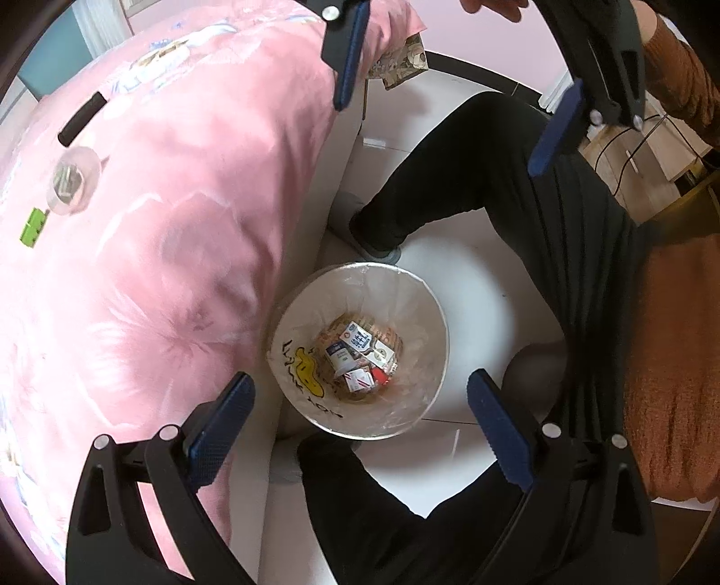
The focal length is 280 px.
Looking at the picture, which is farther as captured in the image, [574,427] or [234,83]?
[574,427]

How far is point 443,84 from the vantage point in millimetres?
951

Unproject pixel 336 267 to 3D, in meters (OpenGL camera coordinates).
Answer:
(-0.037, 0.043, -0.378)

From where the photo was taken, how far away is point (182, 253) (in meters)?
0.11

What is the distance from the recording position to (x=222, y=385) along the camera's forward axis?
13.0 cm

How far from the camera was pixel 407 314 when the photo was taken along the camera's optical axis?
48.9cm

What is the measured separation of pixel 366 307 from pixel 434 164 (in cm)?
31.7

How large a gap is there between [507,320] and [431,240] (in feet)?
1.01

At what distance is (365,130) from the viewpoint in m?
0.81

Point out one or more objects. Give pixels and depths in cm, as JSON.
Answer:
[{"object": "white bin", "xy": [360, 351], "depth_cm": 59.5}, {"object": "pink bed", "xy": [158, 225], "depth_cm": 10.6}]

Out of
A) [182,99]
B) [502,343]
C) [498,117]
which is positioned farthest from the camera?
[502,343]

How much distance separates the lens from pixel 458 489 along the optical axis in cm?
56.0

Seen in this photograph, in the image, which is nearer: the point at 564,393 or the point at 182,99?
the point at 182,99

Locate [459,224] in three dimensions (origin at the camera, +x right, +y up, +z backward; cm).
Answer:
(28.2, 21.9, -75.0)

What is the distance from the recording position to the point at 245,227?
14.4 cm

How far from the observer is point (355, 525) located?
254 millimetres

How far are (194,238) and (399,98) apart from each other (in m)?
1.11

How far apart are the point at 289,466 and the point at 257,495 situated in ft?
0.33
